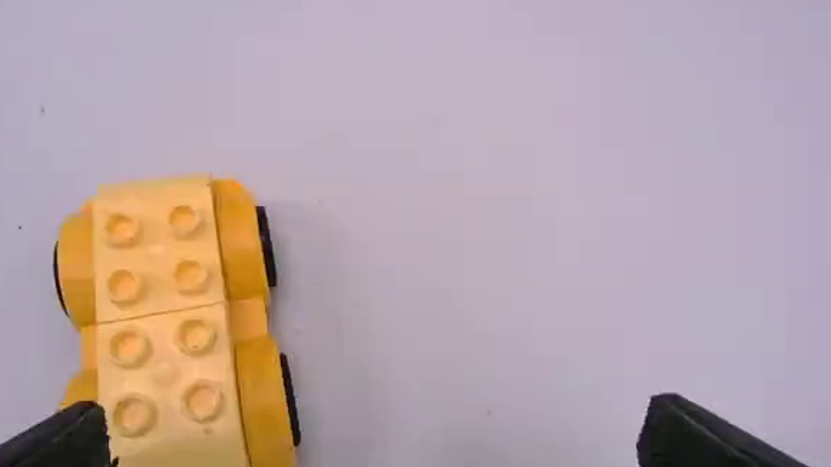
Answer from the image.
Move the jaws to point at the block at (154, 228): how far each way?
[a] right 61 mm / up 5 mm [b] left 61 mm / up 5 mm
b
What is the remaining forward travel for the fingers to reach the block at (154, 228)?
[a] 66 mm [b] 103 mm
a
